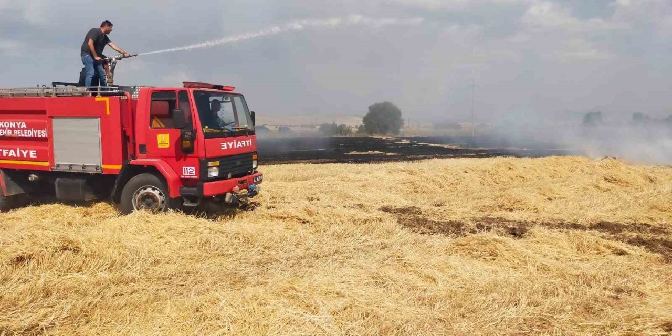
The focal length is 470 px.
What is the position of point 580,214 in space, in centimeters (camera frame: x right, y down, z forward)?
(558, 107, 1069)

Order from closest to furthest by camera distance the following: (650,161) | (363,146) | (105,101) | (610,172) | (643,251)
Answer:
(643,251) → (105,101) → (610,172) → (650,161) → (363,146)

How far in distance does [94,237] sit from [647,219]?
1094 cm

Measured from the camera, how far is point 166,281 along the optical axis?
622cm

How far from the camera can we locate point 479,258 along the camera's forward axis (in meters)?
7.32

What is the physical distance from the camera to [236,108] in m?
10.1

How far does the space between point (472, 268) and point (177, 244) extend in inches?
181

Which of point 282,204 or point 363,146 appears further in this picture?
point 363,146

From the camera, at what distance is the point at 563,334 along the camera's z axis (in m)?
4.82

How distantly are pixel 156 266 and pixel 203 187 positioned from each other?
2.45 m

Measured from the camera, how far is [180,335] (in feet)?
14.9

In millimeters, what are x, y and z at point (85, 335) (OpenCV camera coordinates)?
(-2451, 1640, 4590)

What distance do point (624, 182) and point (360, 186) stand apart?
8997 mm

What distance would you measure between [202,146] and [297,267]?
134 inches

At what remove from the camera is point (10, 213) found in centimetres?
1001

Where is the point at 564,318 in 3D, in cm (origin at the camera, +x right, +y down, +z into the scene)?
(251, 166, 515)

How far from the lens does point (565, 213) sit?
35.9ft

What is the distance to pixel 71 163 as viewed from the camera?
991 cm

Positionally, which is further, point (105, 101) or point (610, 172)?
point (610, 172)

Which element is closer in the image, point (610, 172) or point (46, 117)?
point (46, 117)

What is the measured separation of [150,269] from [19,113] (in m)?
6.40

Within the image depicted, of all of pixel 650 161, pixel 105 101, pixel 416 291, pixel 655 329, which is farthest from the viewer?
pixel 650 161

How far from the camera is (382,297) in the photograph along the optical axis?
5.51 m
